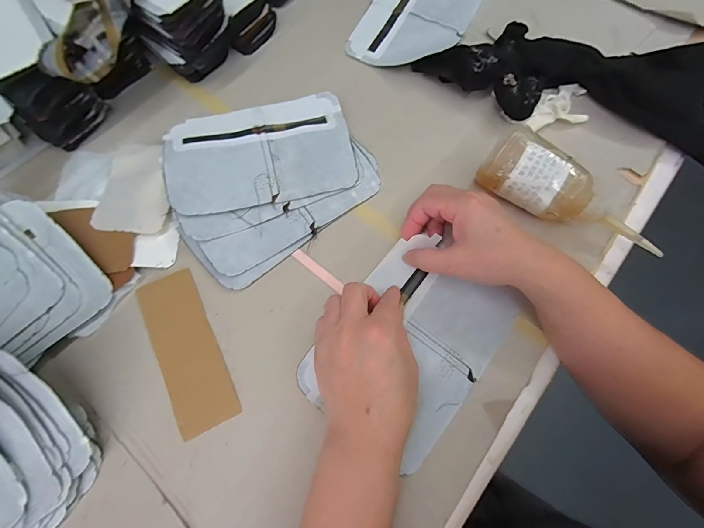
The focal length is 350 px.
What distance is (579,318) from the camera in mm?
279

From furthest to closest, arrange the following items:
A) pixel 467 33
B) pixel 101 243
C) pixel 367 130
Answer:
1. pixel 467 33
2. pixel 367 130
3. pixel 101 243

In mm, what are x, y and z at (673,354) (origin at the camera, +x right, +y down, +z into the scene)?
(260, 73, 283)

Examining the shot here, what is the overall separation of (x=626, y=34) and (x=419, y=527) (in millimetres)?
618

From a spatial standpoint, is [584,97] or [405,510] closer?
[405,510]

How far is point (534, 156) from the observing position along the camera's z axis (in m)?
0.321

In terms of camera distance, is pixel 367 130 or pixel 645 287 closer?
pixel 367 130

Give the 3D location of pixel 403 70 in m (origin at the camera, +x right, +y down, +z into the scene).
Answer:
(0.064, -0.240, 0.434)

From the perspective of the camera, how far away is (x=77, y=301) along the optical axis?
1.027ft

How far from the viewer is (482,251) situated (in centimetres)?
28.7

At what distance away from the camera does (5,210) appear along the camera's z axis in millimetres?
312

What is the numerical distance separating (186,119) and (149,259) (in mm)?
167

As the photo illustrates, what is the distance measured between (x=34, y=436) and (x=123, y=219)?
19.2cm

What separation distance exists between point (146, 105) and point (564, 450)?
0.915m

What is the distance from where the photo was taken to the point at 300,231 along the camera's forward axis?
0.352 meters

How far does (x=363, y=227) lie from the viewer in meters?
0.359

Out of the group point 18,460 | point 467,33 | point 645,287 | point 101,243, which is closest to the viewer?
point 18,460

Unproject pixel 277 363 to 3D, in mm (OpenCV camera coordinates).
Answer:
(-66, 89, 313)

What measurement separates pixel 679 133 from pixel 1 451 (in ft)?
2.258

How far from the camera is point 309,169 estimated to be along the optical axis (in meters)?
0.373

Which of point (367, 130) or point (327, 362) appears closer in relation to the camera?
point (327, 362)

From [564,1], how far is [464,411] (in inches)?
21.85

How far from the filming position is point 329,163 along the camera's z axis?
0.376 m
